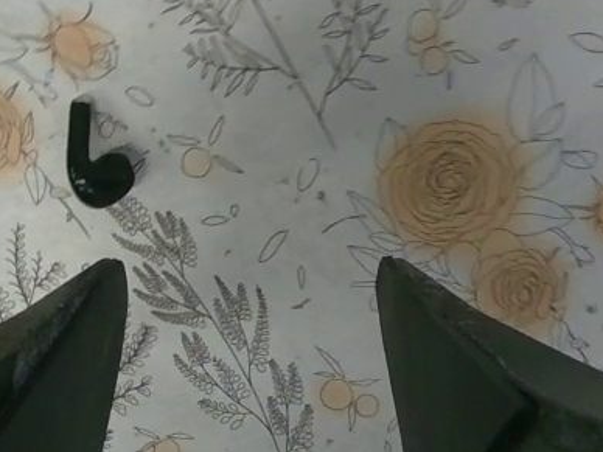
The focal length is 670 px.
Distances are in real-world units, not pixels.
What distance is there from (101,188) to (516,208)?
126mm

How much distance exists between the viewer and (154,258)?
20.7 centimetres

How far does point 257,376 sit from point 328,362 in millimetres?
24

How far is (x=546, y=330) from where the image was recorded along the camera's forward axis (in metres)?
0.225

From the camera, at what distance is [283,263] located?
21.1cm

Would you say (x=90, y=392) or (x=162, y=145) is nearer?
(x=90, y=392)

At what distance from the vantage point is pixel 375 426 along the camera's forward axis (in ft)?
0.754

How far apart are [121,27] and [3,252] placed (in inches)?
3.10

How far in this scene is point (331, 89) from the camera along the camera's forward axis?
197mm

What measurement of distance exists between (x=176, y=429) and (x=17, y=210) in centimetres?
8.9

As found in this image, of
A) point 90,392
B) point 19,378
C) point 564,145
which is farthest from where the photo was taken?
point 564,145

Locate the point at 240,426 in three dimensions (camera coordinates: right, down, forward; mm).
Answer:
(-21, 66, 226)

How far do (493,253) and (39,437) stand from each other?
0.159 meters

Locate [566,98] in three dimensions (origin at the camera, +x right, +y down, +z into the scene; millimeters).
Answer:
(78, -38, 204)

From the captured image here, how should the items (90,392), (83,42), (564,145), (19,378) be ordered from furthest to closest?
1. (564,145)
2. (83,42)
3. (90,392)
4. (19,378)

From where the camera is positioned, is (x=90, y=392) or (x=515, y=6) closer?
(x=90, y=392)

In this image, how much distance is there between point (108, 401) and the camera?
0.132 metres

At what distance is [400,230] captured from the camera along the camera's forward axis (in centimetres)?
21.1

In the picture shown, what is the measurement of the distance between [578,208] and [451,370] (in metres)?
0.137

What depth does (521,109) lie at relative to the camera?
20.3 centimetres

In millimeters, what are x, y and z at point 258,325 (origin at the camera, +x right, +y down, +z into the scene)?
(-14, 32, 216)

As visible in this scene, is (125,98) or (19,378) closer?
(19,378)

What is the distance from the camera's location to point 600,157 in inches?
8.25
